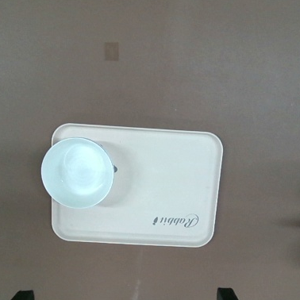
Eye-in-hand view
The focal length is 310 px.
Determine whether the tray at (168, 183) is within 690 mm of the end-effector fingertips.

yes

